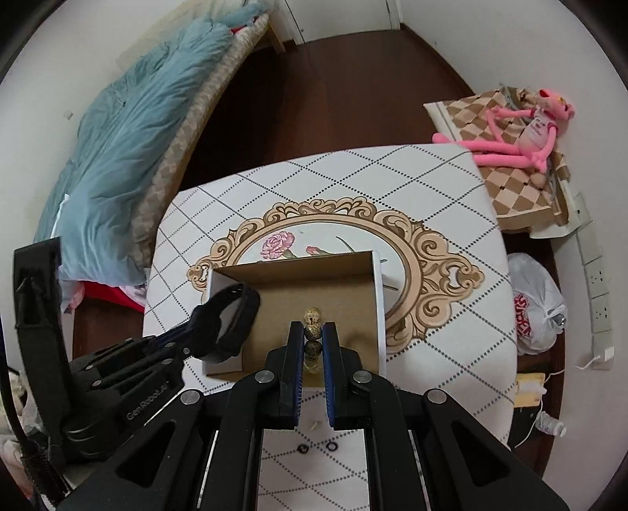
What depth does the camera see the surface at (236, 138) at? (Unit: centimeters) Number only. 113
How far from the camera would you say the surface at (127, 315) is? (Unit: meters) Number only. 1.01
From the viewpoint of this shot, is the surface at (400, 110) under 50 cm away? Nope.
